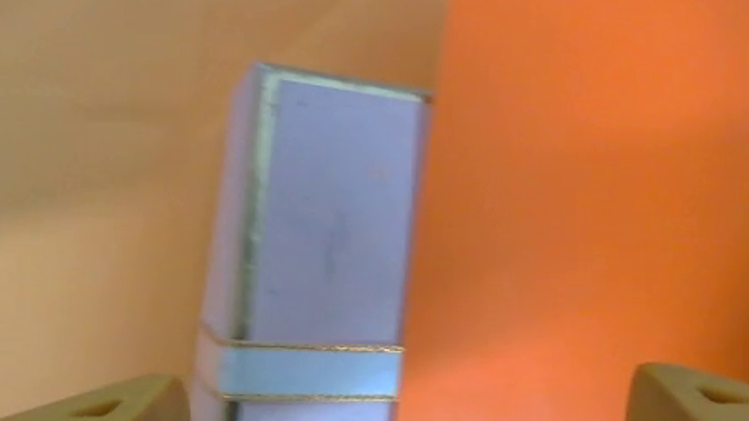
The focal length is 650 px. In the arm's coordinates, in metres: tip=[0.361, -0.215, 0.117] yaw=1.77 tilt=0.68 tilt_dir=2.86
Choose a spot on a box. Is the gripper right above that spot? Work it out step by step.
Box: pixel (323, 248)
Where the gripper would land: (344, 361)
Error right in the picture: about -0.005 m
Error up in the picture: about 0.021 m
Picture right, in the arm's axes = (cos(yaw), sin(yaw)) = (cos(1.77), sin(1.77)) = (-0.198, 0.980)
Picture up, in the arm's axes = (-sin(yaw), cos(yaw)) = (-0.980, -0.198)
Move = error right * picture right + error up * picture up = -0.005 * (-0.198, 0.980) + 0.021 * (-0.980, -0.198) = (-0.020, -0.009) m
New position = tip + move = (0.361, -0.215) + (-0.020, -0.009) = (0.341, -0.224) m
Length of the move = sqrt((-0.020)^2 + (-0.009)^2) = 0.022 m
Lined up (within 0.02 m)? 0.022 >= 0.02, so no
